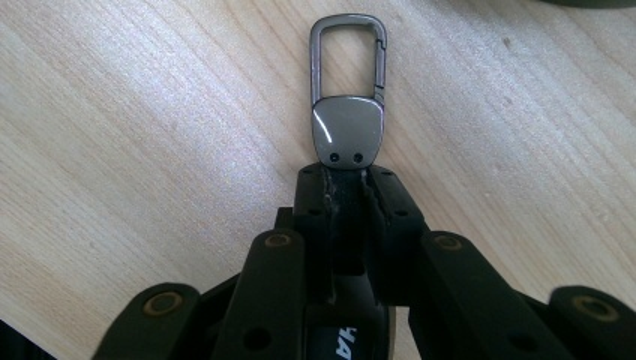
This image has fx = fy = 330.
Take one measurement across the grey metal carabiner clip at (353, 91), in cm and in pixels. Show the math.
Physical size ≈ 2.2 cm
Edges: (311, 91), (383, 91)
Size in pixels = 383 - 311 = 72 px
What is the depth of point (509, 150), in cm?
10.5
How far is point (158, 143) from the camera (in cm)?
10.5
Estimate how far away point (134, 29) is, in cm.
9.5
